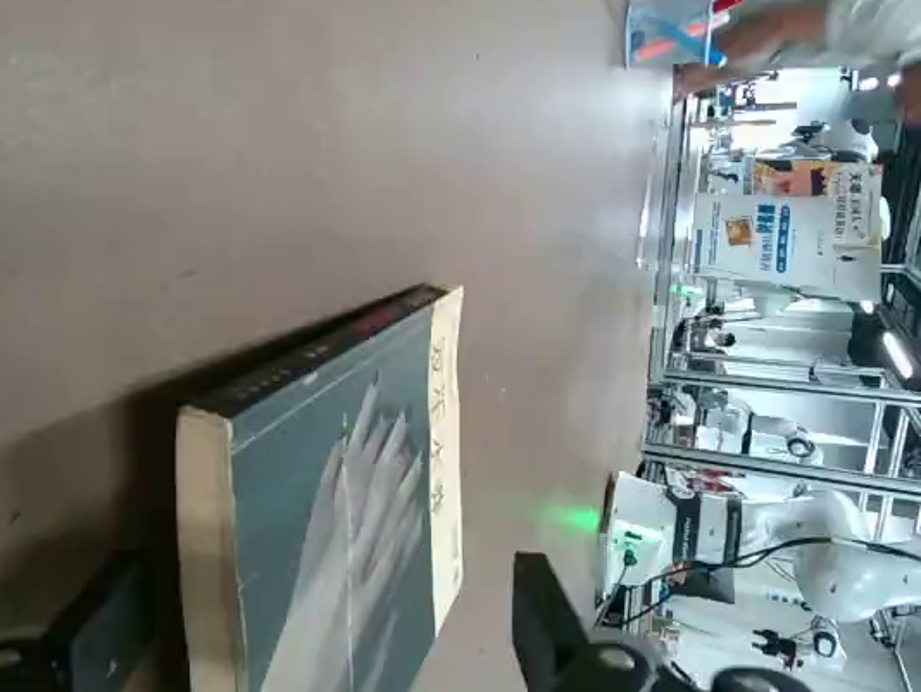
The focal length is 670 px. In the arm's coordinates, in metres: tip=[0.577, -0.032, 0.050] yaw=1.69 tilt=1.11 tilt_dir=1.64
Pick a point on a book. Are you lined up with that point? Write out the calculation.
Book: pixel (335, 547)
Going straight down, the gripper lands at: (276, 551)
Error right in the image ≈ 0.037 m
Error up in the image ≈ -0.017 m
Image right, in the arm's axes = (cos(yaw), sin(yaw)) = (cos(1.69), sin(1.69)) = (-0.119, 0.993)
Image up, in the arm's axes = (-sin(yaw), cos(yaw)) = (-0.993, -0.119)
Move = error right × image right + error up × image up = 0.037 × (-0.119, 0.993) + (-0.017) × (-0.993, -0.119) = (0.012, 0.039) m
Goal = tip + move = (0.577, -0.032) + (0.012, 0.039) = (0.589, 0.007) m
Length of the move = √(0.012² + 0.039²) = 0.041 m
Lined up (within 0.02 m)? 0.041 ≥ 0.02, so no
